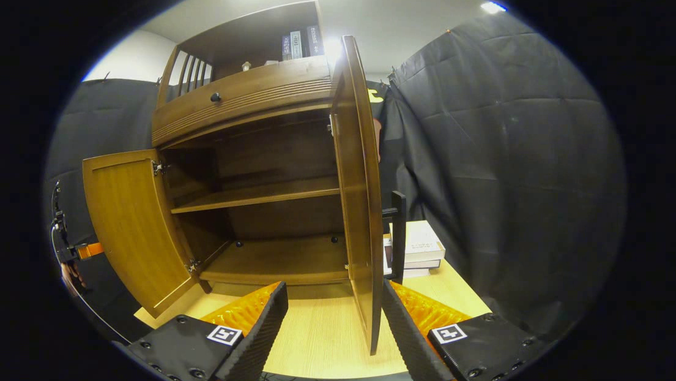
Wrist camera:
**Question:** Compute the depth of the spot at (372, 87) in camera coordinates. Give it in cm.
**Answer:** approx. 133.6 centimetres

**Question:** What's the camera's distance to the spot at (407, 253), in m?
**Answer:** approx. 0.541 metres

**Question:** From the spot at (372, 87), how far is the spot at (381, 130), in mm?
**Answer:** approx. 464 millimetres

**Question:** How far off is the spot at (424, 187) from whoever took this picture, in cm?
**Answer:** approx. 111.4 centimetres

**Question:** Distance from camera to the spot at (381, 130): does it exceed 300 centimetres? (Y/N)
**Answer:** N

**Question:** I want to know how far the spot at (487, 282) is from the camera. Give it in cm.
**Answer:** approx. 60.9 centimetres

